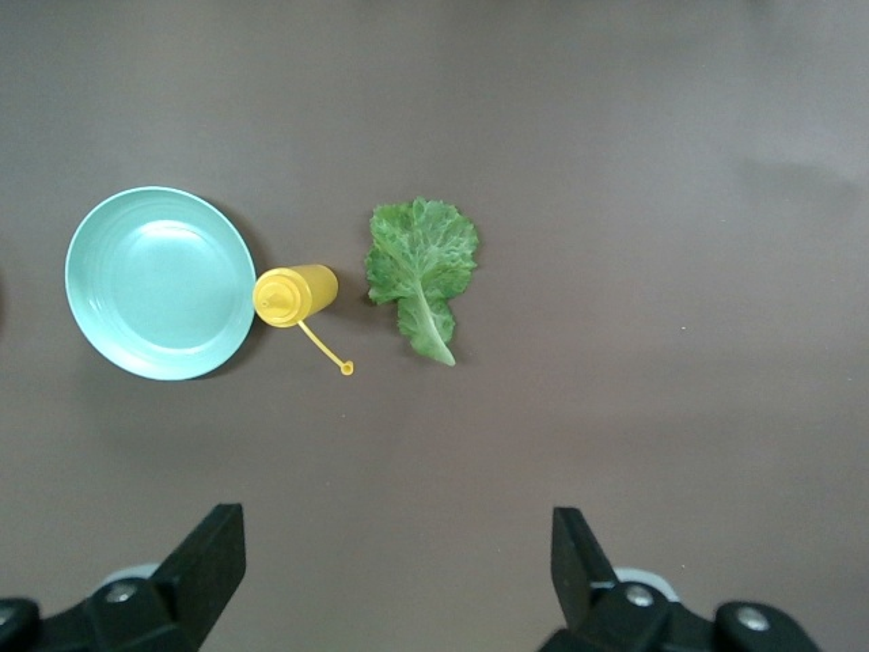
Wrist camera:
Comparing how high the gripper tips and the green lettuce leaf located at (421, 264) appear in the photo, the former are lower.
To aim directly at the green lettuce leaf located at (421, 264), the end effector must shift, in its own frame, up.
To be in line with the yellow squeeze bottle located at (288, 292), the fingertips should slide 10.3 cm left.
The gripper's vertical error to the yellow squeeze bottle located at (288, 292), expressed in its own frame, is 5.9 cm up.
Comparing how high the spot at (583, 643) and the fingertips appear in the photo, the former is lower.
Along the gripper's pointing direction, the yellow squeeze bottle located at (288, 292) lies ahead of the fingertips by 25.3 cm.
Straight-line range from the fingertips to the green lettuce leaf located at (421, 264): 38.9 cm.
